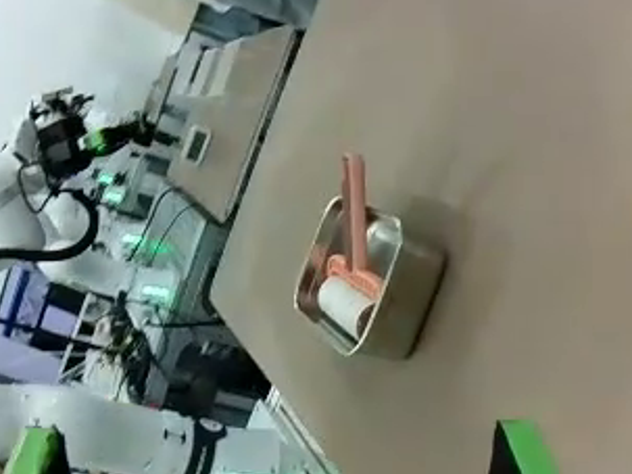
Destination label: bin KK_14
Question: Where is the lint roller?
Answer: The lint roller is in the metal container on the table.

Question: Can you tell me whether pixel (x=23, y=370) or pixel (x=443, y=228) is closer to the camera?
Answer: pixel (x=443, y=228)

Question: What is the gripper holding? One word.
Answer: Nothing

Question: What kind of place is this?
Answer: A robotics lab or workshop

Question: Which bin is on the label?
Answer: The label says bin KK_14.

